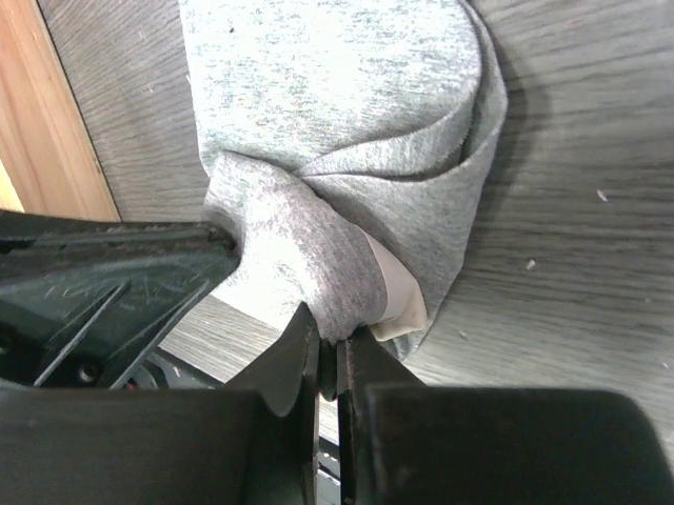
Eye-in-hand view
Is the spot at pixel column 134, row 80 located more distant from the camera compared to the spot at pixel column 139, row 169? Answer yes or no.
no
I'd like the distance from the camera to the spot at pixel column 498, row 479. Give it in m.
0.030
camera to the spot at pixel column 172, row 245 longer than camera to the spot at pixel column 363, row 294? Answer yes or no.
yes
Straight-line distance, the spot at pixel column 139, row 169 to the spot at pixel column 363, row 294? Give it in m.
0.180
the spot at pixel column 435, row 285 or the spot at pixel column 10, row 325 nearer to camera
spot at pixel column 435, row 285
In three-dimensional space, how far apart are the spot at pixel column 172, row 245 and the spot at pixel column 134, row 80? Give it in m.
0.104
